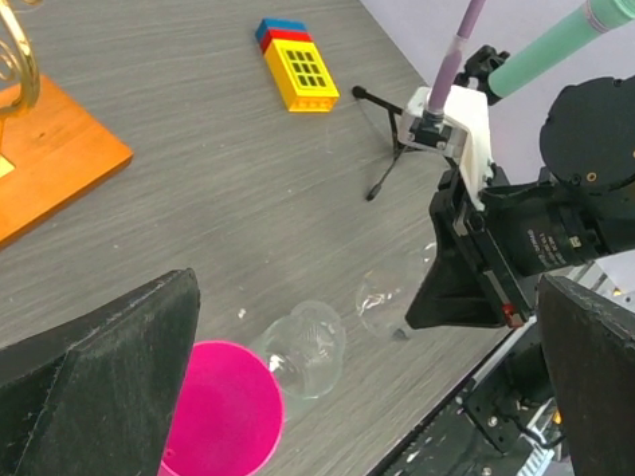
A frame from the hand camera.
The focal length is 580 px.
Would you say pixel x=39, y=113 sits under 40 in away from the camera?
Yes.
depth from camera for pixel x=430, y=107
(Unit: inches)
It's about 12.6 in away.
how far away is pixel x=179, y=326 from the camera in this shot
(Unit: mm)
About 142 mm.
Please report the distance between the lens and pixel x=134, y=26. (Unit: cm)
Depth: 70.5 cm.
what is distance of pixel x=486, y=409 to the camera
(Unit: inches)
The depth is 25.2 in.
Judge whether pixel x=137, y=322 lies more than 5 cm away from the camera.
Yes.
